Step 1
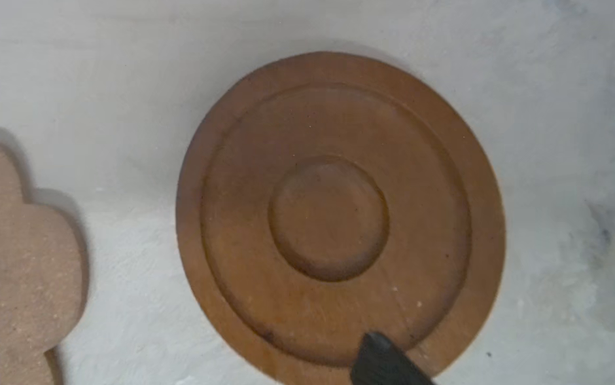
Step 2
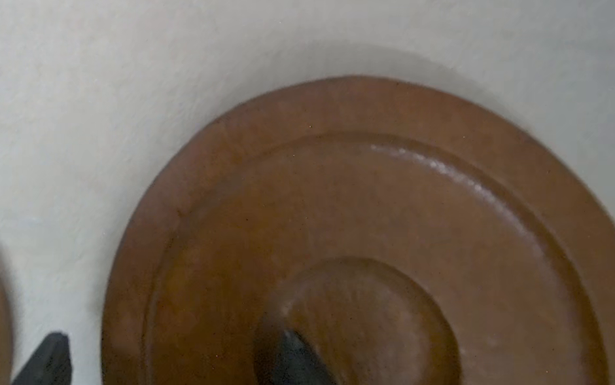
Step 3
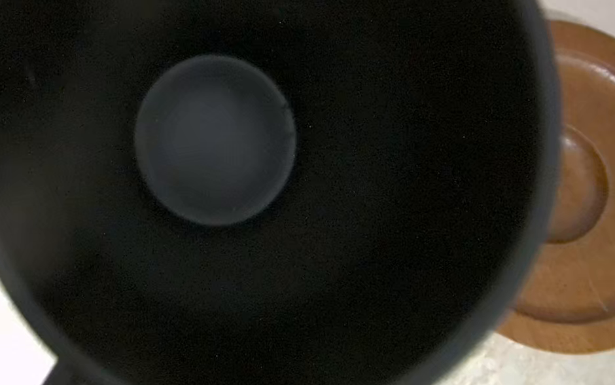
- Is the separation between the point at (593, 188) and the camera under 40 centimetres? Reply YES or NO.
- YES
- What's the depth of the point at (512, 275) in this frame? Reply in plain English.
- Looking through the camera, the point at (512, 275) is about 7.5 centimetres away.
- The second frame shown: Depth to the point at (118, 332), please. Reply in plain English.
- The distance between the lens and the point at (118, 332) is 9.6 centimetres.
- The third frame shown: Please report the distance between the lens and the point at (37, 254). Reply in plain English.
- From the look of it, the point at (37, 254) is 6.5 centimetres from the camera.
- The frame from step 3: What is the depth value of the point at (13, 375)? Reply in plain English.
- The depth of the point at (13, 375) is 15.3 centimetres.
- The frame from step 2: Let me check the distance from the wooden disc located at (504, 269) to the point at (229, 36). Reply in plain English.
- The straight-line distance between the wooden disc located at (504, 269) and the point at (229, 36) is 7.3 centimetres.
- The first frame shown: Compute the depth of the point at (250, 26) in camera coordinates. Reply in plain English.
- Relative to the camera, the point at (250, 26) sits at a depth of 17.5 centimetres.
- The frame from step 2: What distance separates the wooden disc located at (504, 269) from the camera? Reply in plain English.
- The distance from the camera to the wooden disc located at (504, 269) is 10.7 centimetres.
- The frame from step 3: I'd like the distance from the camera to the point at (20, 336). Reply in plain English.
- The point at (20, 336) sits 15.3 centimetres from the camera.
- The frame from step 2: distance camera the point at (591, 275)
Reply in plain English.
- The point at (591, 275) appears at a camera distance of 10.7 centimetres.
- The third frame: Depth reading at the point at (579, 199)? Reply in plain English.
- In camera coordinates, the point at (579, 199) has a depth of 19.9 centimetres.
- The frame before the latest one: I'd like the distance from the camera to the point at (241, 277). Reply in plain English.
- The point at (241, 277) lies at roughly 10.0 centimetres from the camera.
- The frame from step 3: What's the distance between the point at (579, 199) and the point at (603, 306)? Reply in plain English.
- Measured in 3D, the distance from the point at (579, 199) to the point at (603, 306) is 3.5 centimetres.
